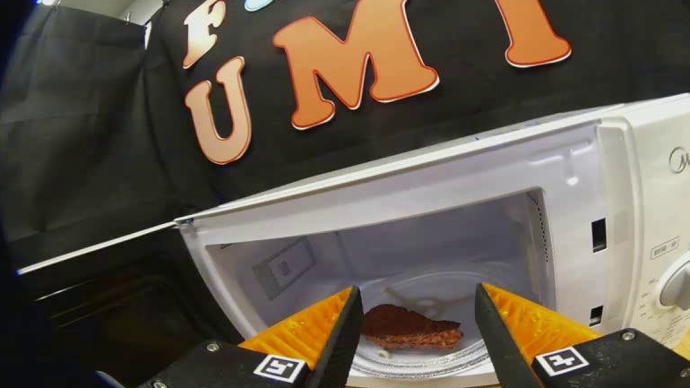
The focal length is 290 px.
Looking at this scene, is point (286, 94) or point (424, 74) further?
point (286, 94)

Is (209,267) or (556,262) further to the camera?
(209,267)

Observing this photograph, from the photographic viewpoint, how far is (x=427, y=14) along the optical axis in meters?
0.47

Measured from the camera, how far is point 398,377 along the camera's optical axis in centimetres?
20.9

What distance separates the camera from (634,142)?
7.2 centimetres

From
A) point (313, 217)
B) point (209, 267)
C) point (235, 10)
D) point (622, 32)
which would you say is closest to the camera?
point (313, 217)

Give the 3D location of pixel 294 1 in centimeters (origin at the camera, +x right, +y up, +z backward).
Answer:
(-16.5, 53.8, -57.1)

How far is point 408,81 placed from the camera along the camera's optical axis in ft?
1.70

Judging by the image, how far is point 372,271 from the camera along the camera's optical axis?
0.45 m

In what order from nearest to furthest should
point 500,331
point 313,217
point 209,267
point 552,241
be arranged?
point 500,331, point 552,241, point 313,217, point 209,267

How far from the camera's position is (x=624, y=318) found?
8.8cm

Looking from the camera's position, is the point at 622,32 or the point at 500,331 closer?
the point at 500,331

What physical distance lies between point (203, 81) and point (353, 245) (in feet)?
2.32

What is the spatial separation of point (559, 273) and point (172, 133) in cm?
106.4

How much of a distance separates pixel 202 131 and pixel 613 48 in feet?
3.61

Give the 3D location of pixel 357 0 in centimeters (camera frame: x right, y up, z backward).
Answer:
(0.1, 48.9, -51.2)

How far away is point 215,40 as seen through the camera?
0.69 metres

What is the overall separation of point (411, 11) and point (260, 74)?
0.40m

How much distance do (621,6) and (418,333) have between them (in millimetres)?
833

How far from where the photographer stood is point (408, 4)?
474 millimetres

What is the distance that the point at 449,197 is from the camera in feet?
0.45

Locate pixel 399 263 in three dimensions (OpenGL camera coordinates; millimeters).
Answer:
(81, -127, -438)

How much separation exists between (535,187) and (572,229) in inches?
1.43
